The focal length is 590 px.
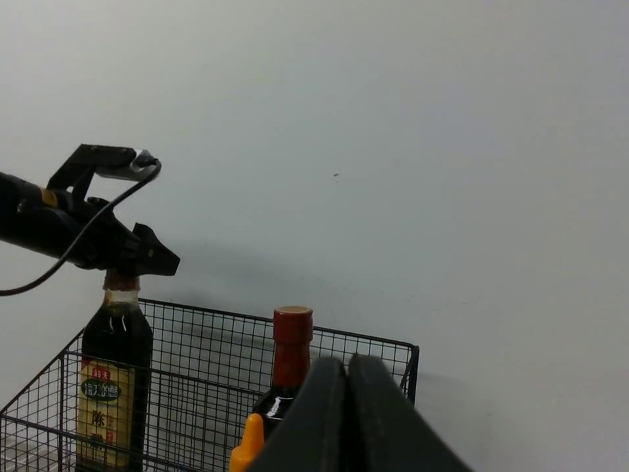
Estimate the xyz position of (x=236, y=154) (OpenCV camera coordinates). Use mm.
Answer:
(-86, -91, 663)

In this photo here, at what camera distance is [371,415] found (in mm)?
90

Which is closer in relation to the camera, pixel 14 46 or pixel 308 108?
pixel 308 108

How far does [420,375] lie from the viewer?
0.608 m

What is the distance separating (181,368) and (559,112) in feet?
1.642

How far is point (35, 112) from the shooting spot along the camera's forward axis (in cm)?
76.7

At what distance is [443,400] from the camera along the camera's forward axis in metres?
0.602

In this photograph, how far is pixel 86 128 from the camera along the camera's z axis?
2.419 ft

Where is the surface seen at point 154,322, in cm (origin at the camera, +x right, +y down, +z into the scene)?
(-19.4, 10.5, 72.4)

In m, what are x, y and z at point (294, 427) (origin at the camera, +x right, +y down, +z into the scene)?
(-0.003, 0.028, 0.087)

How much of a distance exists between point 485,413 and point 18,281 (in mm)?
618

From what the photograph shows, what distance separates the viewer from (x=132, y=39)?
2.300 ft

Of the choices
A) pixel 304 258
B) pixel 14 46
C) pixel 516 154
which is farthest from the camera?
pixel 14 46

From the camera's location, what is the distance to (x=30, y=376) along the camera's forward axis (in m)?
0.815

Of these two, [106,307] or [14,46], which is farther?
[14,46]

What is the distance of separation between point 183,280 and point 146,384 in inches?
5.02

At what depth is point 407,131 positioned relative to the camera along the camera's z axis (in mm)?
589

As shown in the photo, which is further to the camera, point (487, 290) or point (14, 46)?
point (14, 46)

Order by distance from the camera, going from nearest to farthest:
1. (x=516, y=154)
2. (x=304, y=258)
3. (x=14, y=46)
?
(x=516, y=154), (x=304, y=258), (x=14, y=46)

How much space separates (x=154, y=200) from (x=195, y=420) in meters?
0.266

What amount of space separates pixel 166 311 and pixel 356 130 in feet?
1.037

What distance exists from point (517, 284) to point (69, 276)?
0.549m

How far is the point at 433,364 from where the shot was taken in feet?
1.974
